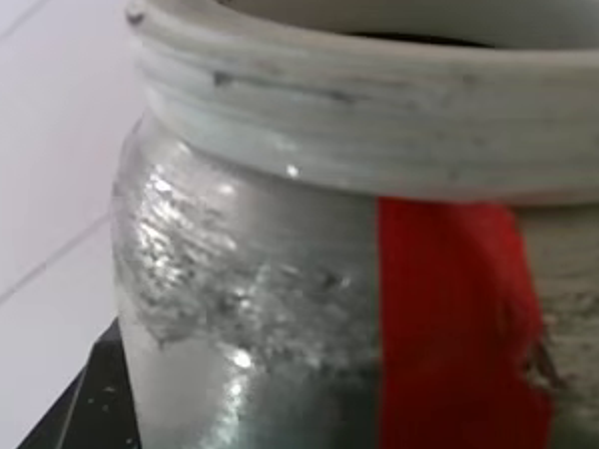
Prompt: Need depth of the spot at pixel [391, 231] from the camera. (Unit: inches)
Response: 2.1

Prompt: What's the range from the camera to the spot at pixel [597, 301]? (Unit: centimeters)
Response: 5.5

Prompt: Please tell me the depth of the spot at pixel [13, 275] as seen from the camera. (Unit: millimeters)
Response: 740

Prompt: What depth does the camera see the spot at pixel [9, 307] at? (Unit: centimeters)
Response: 74.1

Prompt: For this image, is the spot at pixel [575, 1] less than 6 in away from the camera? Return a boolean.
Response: True

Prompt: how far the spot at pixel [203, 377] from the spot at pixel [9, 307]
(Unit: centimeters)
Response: 73.8

